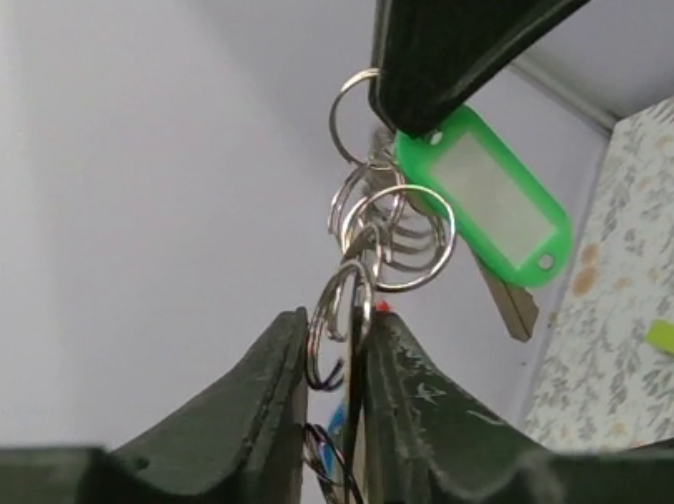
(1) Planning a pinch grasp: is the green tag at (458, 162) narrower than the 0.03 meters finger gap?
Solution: yes
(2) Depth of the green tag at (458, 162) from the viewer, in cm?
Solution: About 15.5 centimeters.
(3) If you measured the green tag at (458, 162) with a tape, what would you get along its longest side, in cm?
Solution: 4.2 centimeters, roughly.
